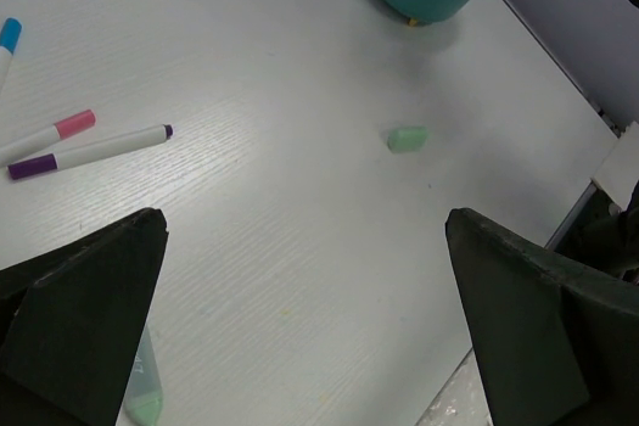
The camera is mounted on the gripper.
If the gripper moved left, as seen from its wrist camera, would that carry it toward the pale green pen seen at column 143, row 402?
yes
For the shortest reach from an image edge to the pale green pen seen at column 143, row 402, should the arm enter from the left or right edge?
left
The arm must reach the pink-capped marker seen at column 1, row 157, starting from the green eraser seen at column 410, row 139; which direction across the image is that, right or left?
left
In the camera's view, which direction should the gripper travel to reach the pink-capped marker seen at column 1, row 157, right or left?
left
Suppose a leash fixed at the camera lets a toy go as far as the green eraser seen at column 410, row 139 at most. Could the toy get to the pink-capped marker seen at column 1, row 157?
yes
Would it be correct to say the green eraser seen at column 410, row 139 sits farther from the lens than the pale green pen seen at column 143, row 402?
yes
